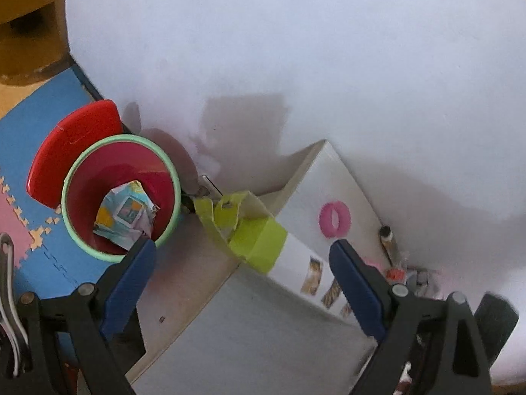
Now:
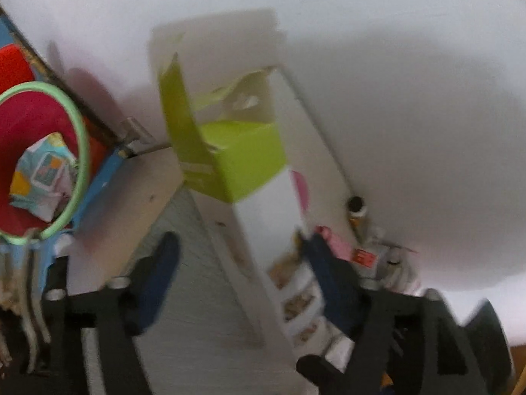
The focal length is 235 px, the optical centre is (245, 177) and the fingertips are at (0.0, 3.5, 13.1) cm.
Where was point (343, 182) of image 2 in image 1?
[375, 216]
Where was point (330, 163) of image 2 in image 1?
[364, 200]
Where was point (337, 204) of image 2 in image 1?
[371, 233]
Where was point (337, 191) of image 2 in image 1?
[369, 222]
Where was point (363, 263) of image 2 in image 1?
[394, 278]
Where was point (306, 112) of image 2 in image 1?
[344, 164]
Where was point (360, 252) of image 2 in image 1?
[392, 270]
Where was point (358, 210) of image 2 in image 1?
[387, 236]
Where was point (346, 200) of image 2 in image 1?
[378, 229]
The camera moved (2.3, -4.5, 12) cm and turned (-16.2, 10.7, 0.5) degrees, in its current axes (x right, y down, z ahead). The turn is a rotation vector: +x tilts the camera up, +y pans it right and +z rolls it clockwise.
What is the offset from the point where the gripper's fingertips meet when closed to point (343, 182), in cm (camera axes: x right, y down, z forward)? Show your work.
Same point in image 1: (375, 216)
Lens distortion: too large to triangulate
Depth ≈ 25.9 cm
Right of the camera ≈ 11.6 cm
Down from the camera ≈ 0.7 cm
From the fingertips = (right, down, depth) - fingertips = (11.6, 0.7, 25.9) - (0.0, 3.5, 13.1) = (11.6, -2.8, 12.8) cm
If I closed now, would that point be between the fingertips? no
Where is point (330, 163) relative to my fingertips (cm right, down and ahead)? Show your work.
Same point in image 1: (364, 200)
Lens distortion: too large to triangulate
Depth ≈ 23.8 cm
Right of the camera ≈ 9.0 cm
Down from the camera ≈ -1.4 cm
From the fingertips = (right, down, depth) - fingertips = (9.0, -1.4, 23.8) - (0.0, 3.5, 13.1) = (9.0, -4.9, 10.7) cm
If I closed now, would that point be between the fingertips? no
